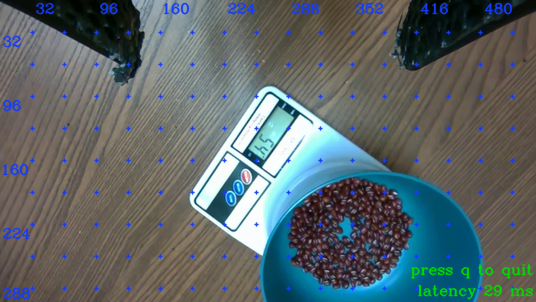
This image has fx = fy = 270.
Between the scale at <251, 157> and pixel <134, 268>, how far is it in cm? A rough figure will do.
Approximately 20 cm

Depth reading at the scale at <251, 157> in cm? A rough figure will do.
Approximately 27 cm

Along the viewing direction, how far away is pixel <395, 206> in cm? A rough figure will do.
Approximately 25 cm

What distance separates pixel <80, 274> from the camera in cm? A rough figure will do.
Approximately 33 cm

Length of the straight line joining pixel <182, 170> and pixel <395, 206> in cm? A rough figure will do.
Approximately 22 cm

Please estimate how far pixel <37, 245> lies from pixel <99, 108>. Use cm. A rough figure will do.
Approximately 19 cm

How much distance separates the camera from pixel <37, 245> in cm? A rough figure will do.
Approximately 32 cm

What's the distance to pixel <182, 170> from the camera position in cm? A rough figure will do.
Approximately 30 cm

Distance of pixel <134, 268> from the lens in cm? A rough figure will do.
Approximately 32 cm

